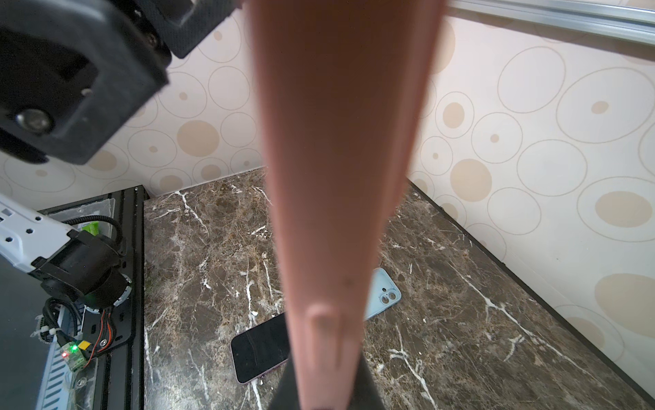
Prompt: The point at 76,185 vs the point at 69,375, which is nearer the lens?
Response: The point at 69,375

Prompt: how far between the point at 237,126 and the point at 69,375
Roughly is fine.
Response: 58 cm

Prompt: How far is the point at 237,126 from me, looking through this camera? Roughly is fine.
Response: 68 cm

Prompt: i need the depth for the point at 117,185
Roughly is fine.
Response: 62 cm

